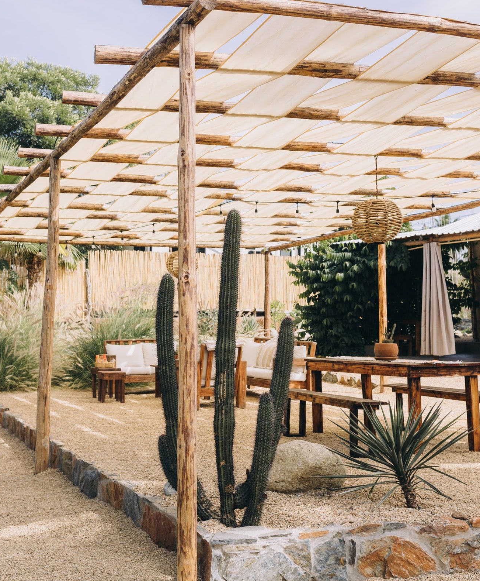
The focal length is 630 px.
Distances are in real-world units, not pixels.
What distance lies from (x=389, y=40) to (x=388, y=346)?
103 inches

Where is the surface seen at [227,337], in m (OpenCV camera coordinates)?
(-0.06, 0.22, 2.90)

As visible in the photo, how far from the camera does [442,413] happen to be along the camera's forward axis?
6.49m

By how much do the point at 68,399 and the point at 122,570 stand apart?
5.58m

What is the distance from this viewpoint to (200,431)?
5.62 meters

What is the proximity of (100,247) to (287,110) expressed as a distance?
14.6 metres

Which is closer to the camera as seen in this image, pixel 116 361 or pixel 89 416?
pixel 89 416

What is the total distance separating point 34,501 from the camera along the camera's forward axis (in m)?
4.06

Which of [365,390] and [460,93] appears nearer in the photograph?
[460,93]

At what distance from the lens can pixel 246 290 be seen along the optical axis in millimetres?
14347

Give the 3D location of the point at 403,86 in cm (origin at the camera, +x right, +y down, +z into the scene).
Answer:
(105, -131, 408)

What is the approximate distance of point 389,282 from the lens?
42.5ft

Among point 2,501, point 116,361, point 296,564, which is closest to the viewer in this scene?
point 296,564

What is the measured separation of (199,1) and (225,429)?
6.14 feet

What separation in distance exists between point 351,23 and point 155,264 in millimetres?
10823

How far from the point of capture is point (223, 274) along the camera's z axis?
2993mm

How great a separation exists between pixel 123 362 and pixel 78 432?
2.94m

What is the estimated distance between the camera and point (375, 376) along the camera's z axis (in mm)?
10816

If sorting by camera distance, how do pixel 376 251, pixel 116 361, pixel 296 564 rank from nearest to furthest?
pixel 296 564
pixel 116 361
pixel 376 251

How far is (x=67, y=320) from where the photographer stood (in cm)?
1026

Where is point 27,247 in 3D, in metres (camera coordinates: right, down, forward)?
(-4.04, -0.81, 11.95)

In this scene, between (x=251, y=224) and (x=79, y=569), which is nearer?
(x=79, y=569)

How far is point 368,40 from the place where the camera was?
343 cm
